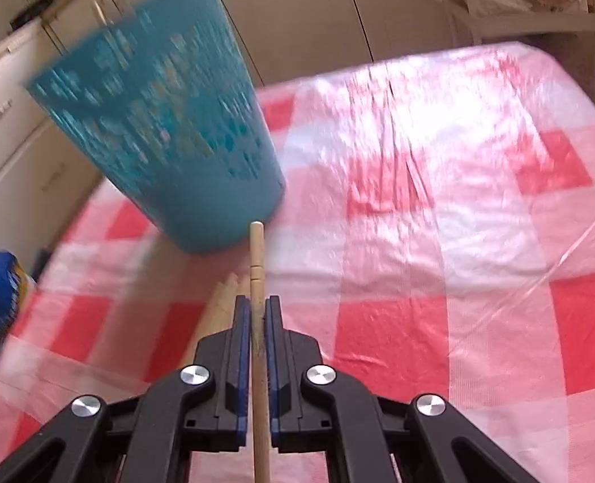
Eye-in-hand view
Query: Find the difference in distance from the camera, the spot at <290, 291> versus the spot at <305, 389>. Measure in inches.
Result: 4.5 inches
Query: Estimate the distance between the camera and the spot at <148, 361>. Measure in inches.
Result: 7.5 inches
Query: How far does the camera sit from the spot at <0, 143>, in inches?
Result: 33.2 inches
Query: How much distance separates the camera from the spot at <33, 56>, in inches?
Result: 35.7 inches
